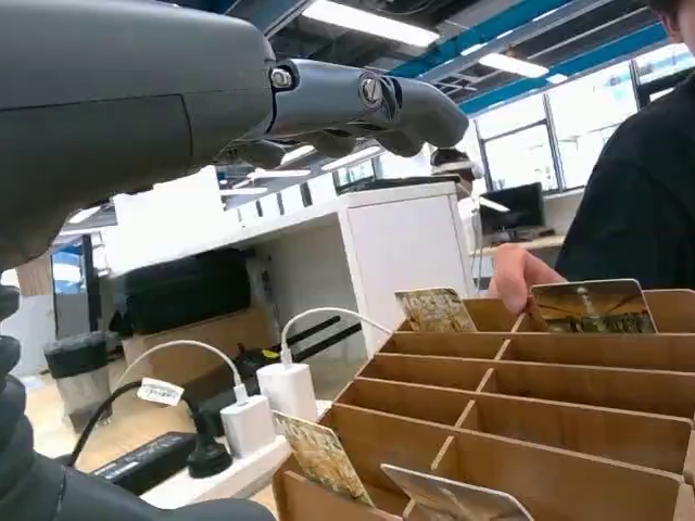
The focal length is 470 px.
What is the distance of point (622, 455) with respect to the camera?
19.4 centimetres

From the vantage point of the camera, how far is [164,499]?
13.59 inches

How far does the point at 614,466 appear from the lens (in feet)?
0.57

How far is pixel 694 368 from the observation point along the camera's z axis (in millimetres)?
207

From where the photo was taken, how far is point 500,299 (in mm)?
298

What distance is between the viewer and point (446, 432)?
0.23m

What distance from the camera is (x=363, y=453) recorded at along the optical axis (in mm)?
278

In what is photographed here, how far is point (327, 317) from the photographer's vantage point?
2.441 feet
